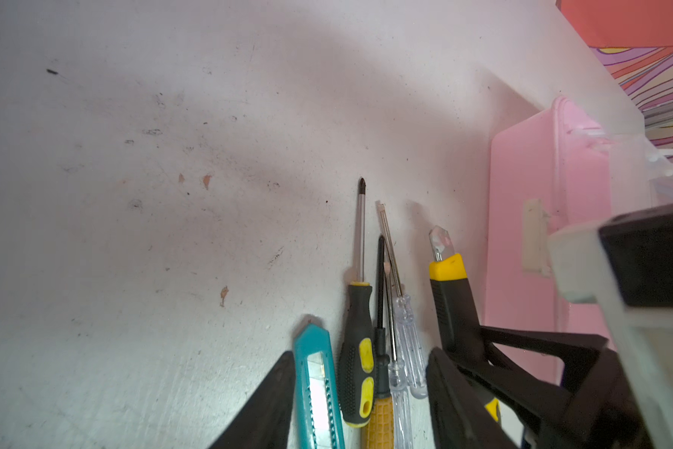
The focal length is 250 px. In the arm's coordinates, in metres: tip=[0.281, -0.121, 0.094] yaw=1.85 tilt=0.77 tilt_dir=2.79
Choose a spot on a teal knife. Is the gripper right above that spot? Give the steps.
Teal knife: pixel (318, 388)
Going straight down, the gripper lands at: (293, 320)
Gap right in the image ≈ 0.016 m
Gap up in the image ≈ -0.040 m
Image right, in the arm's axes = (cos(yaw), sin(yaw)) = (cos(1.85), sin(1.85)) = (-0.276, 0.961)
Image up, in the arm's axes = (-sin(yaw), cos(yaw)) = (-0.961, -0.276)
Move = gap right × image right + gap up × image up = 0.016 × (-0.276, 0.961) + (-0.040) × (-0.961, -0.276) = (0.034, 0.026) m
New position = tip + move = (0.281, -0.121) + (0.034, 0.026) = (0.315, -0.095) m
Length of the move = √(0.034² + 0.026²) = 0.043 m
Lined up (within 0.02 m)? 0.043 ≥ 0.02, so no
